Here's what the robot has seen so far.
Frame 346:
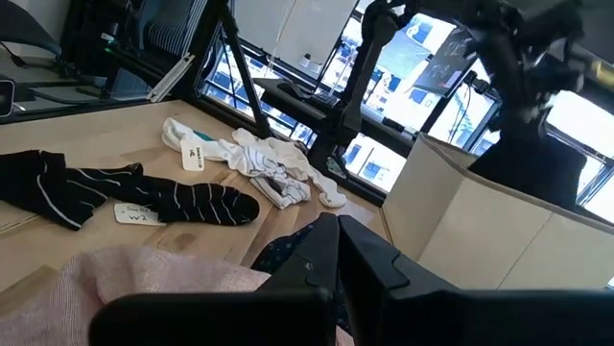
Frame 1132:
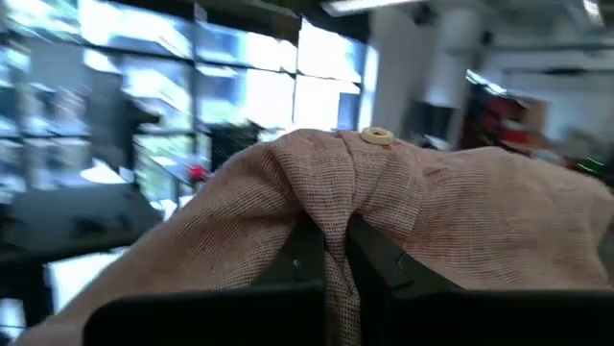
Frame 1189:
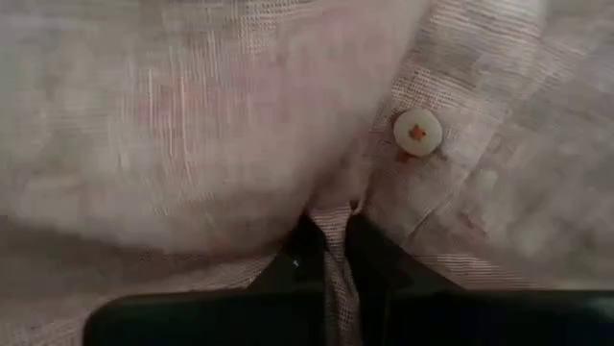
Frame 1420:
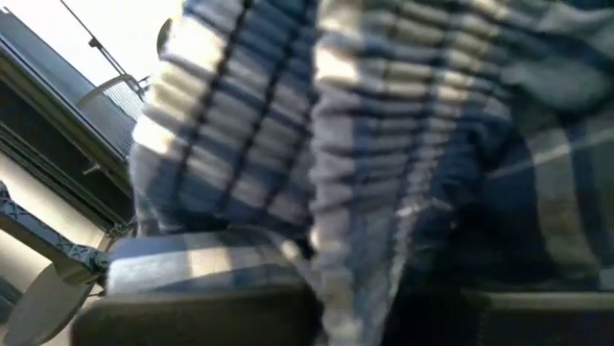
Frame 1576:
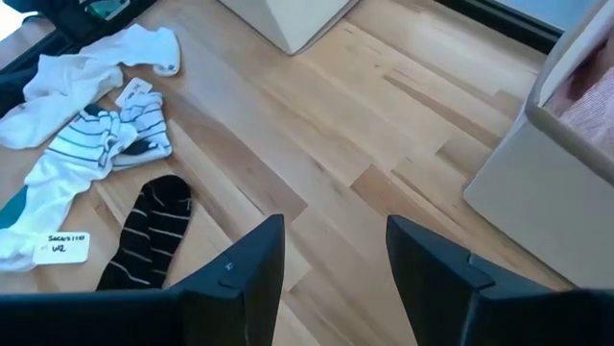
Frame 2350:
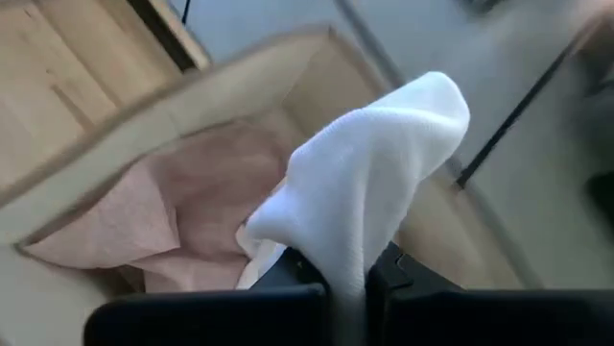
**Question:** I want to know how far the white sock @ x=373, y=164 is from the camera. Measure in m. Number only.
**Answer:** 0.09

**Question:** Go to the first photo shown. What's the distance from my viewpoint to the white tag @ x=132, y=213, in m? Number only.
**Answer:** 0.33

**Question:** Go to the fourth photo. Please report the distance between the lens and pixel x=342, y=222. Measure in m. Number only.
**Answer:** 0.06

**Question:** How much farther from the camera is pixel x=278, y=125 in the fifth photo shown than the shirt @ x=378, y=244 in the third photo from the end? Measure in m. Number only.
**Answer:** 0.33

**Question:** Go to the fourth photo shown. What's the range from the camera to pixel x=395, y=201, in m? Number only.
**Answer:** 0.07

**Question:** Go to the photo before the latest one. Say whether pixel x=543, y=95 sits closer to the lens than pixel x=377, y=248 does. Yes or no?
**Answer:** Yes

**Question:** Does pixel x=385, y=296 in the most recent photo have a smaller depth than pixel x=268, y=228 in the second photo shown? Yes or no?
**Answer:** Yes

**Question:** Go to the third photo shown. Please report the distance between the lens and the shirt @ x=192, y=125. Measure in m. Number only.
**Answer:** 0.11

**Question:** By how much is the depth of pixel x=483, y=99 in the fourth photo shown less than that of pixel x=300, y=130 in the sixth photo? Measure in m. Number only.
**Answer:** 0.35

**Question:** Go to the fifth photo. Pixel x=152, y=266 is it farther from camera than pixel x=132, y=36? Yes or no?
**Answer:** No

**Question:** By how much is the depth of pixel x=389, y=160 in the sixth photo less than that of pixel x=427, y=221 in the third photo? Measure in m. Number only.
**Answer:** 0.03

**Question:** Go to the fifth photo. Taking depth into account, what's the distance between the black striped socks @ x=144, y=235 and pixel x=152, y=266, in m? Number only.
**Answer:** 0.04

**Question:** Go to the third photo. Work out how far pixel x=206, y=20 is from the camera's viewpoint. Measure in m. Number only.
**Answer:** 0.11

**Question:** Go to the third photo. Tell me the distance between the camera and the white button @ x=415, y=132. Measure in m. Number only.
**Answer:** 0.11

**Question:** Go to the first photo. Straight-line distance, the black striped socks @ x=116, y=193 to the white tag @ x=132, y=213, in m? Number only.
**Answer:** 0.03

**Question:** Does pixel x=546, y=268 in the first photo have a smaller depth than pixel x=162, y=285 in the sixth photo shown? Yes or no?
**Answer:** No

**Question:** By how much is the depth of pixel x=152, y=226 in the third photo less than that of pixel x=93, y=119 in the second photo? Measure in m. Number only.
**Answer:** 2.65

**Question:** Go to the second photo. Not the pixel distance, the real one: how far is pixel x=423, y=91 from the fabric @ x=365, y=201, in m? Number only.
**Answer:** 4.27

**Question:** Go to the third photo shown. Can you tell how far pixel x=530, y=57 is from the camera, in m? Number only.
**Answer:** 0.11

